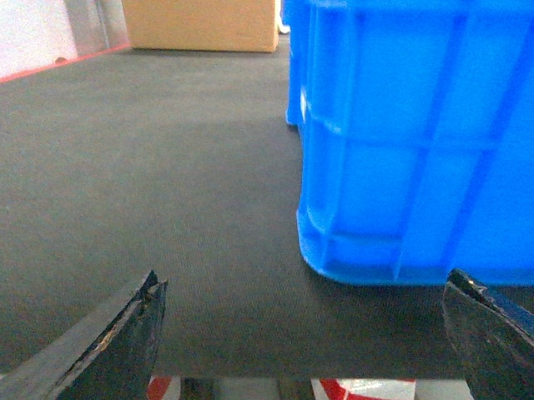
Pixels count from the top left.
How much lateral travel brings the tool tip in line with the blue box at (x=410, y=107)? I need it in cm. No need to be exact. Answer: Right by 5 centimetres
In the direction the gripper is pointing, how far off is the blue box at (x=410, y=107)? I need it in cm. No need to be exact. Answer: 7 centimetres
